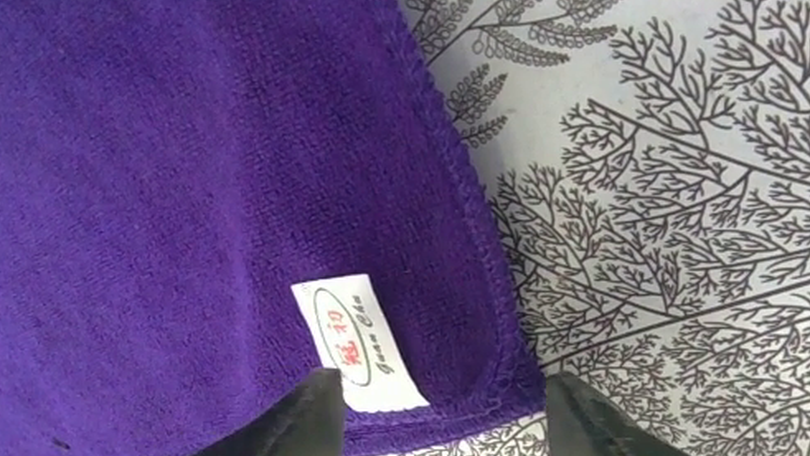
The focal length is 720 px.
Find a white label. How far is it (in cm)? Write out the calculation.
Pixel: (340, 309)
Opposite edges: (325, 279), (388, 411)
Span in the image = √((388 - 325)² + (411 - 279)²) = 146 px
Actual span ≈ 3.4 cm
Depth = focal length · actual span / span in the image = 720 · 3.4 / 146 = 16.8 cm
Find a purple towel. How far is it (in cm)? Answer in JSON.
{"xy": [132, 139], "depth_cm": 16.5}
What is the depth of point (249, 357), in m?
0.177
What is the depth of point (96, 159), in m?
0.173
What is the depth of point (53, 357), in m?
0.220
